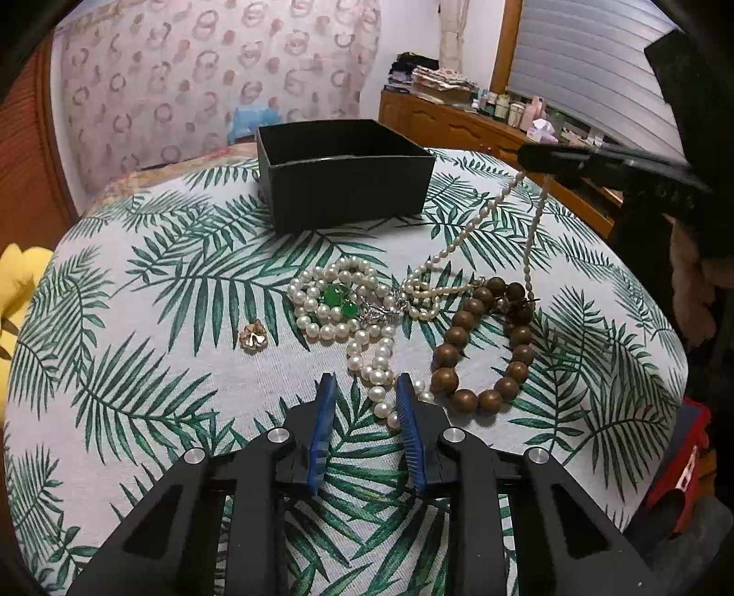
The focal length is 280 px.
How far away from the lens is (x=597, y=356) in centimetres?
15.9

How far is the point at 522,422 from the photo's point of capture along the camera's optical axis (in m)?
0.126

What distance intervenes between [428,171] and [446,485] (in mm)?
210

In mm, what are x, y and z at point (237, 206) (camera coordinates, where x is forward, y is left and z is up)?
(222, 116, 95)

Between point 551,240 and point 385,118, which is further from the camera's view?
point 385,118

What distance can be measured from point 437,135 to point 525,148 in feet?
5.586

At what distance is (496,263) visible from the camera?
208 millimetres

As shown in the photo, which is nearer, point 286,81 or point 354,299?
point 354,299

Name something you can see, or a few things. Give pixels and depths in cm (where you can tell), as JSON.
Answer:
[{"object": "round table", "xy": [138, 284], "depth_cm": 15.5}, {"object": "thin pearl necklace", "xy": [464, 234]}, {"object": "brown wooden bead bracelet", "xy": [486, 349]}, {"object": "small gold earring", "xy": [253, 337], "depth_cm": 13.7}]

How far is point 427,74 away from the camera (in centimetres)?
127.3

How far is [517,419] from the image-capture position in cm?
12.7

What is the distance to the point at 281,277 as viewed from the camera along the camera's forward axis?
0.564 ft

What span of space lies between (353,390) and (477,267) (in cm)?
13.4

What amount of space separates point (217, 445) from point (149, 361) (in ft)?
0.217

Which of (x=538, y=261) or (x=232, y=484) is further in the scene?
(x=538, y=261)

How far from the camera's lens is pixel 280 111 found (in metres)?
1.555

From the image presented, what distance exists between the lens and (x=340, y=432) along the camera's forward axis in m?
0.118

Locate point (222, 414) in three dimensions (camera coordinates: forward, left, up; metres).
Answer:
(0.114, 0.068, -0.048)
